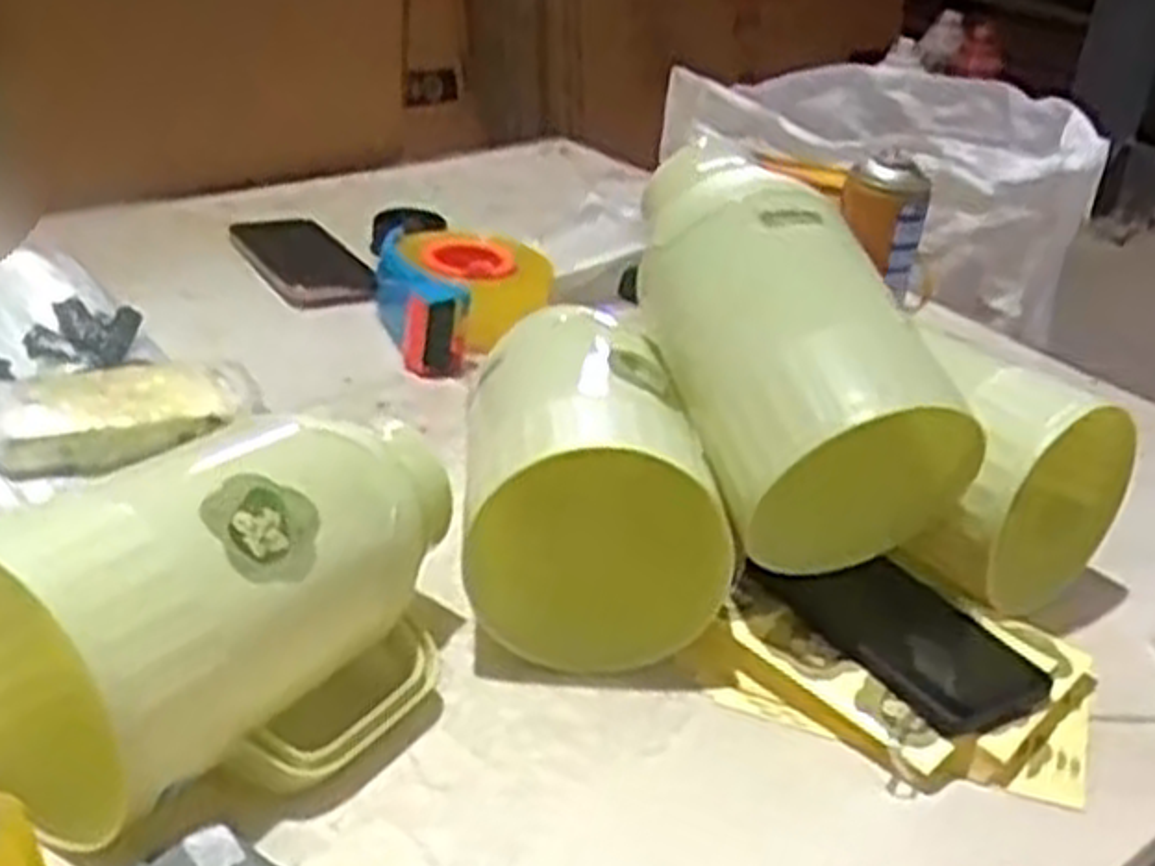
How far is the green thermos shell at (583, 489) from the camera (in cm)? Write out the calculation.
Edges: (599, 311), (599, 675)
Real size ≈ 20.4 cm
Apparent size = 675 − 311 = 364 px
Focal length ≈ 1370 px
Depth = focal length × real size / apparent size = 1370 × 20.4 / 364 = 76.8 cm
